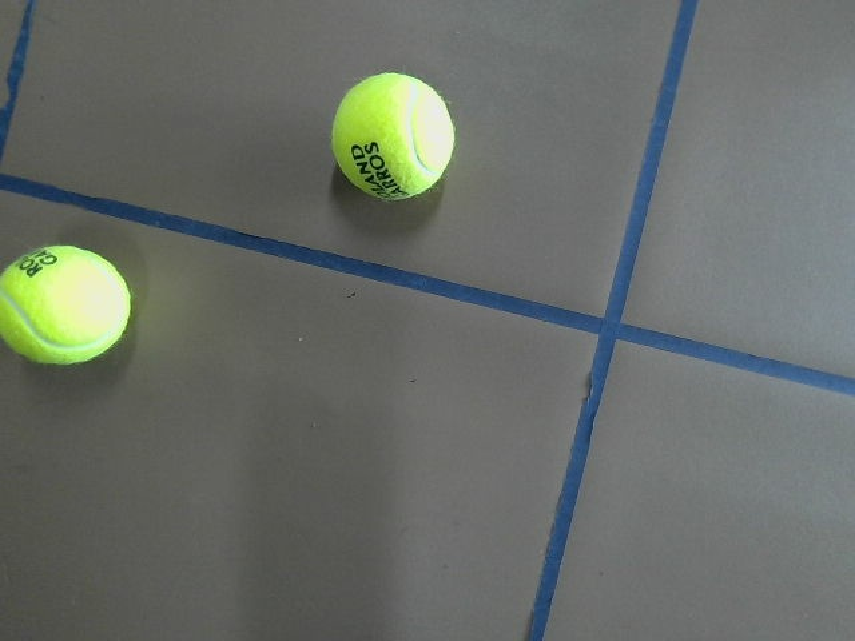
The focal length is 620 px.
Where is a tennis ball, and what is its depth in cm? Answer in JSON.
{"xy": [63, 297], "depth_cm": 32.7}
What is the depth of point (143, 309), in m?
0.39
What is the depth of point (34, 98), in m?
0.39
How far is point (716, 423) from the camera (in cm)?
37.6
